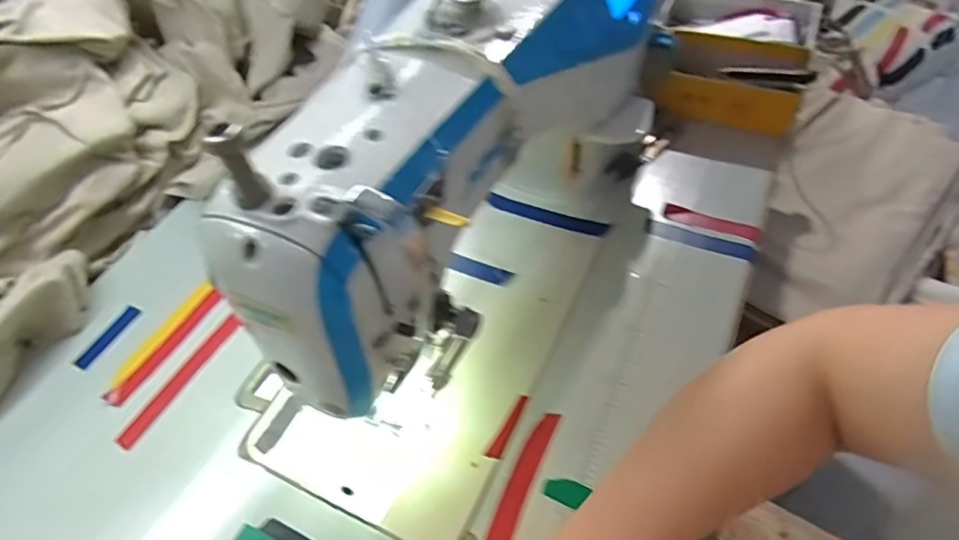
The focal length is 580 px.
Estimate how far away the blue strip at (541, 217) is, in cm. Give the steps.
Edges: (486, 198), (606, 232)
Real span ≈ 11.8 cm
Span in the image = √((606 - 486)² + (232 - 198)²) = 125 px
Distance = focal length · real span / span in the image = 580 · 11.8 / 125 = 54.8 cm
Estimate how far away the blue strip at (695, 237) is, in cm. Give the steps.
Edges: (649, 226), (754, 255)
Real span ≈ 9.6 cm
Span in the image = √((754 - 649)² + (255 - 226)²) = 109 px
Distance = focal length · real span / span in the image = 580 · 9.6 / 109 = 51.1 cm
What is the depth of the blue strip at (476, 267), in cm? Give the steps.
Edges: (449, 259), (510, 280)
Real span ≈ 5.7 cm
Span in the image = √((510 - 449)² + (280 - 259)²) = 65 px
Distance = focal length · real span / span in the image = 580 · 5.7 / 65 = 50.9 cm
